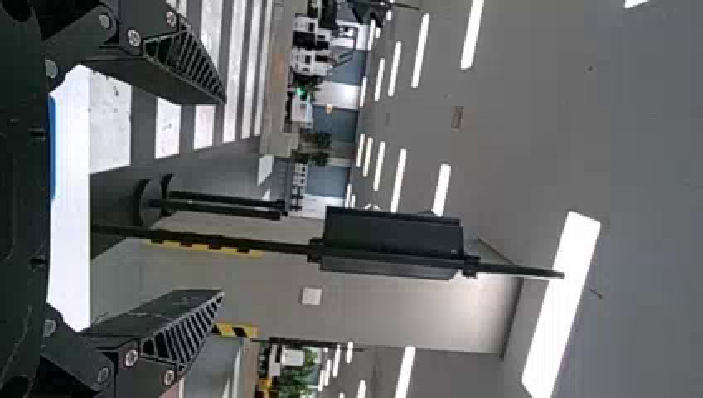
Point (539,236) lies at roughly 2.49 meters from the camera.
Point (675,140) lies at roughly 1.62 meters from the camera.
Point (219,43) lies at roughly 3.49 meters from the camera.
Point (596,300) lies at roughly 1.94 meters from the camera.
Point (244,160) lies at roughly 5.22 meters from the camera.
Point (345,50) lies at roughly 9.44 meters from the camera.
